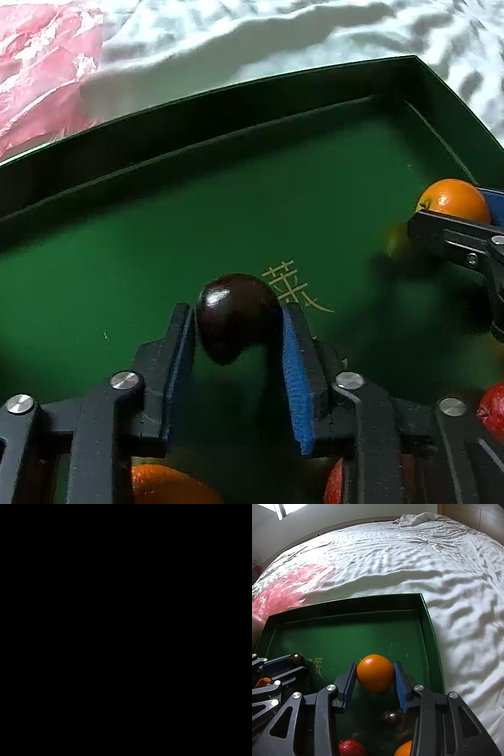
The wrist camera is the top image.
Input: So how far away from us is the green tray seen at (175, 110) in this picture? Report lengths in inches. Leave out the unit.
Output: 5.8
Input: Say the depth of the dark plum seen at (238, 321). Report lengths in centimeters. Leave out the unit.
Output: 11.0
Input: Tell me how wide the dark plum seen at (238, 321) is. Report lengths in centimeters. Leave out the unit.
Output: 2.9
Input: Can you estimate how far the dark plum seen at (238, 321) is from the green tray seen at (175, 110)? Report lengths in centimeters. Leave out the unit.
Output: 9.4
